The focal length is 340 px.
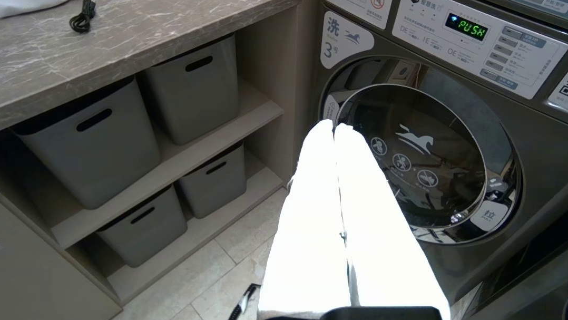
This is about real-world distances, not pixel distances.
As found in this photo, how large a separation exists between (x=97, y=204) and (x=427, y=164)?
2.729 ft

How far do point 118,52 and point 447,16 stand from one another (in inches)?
22.92

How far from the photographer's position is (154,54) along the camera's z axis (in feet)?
2.157

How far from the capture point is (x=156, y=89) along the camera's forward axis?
2.845 ft

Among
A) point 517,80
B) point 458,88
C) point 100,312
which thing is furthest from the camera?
point 100,312

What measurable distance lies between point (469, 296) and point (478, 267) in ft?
1.094

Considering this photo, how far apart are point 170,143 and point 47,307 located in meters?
0.535

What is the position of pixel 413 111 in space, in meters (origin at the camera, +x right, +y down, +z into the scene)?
(0.295, -0.111, 0.772)

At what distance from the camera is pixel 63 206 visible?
2.987ft

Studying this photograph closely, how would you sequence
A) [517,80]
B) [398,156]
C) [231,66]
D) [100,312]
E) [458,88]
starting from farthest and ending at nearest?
1. [100,312]
2. [231,66]
3. [398,156]
4. [458,88]
5. [517,80]

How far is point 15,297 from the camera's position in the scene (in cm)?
84.1

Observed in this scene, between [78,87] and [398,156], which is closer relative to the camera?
[78,87]

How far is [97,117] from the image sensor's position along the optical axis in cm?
75.2

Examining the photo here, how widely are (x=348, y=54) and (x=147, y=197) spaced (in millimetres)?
714

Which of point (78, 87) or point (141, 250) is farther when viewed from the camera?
point (141, 250)

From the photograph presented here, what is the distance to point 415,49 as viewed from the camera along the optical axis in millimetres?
664

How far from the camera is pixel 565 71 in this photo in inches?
19.86

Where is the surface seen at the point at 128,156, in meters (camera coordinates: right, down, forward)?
(-0.388, -0.008, 0.887)

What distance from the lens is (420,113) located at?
759 millimetres

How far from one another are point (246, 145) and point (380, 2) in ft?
3.322

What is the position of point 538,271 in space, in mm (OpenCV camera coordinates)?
(590, 259, 771)

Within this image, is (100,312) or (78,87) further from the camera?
(100,312)

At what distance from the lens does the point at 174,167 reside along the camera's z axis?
3.331 feet
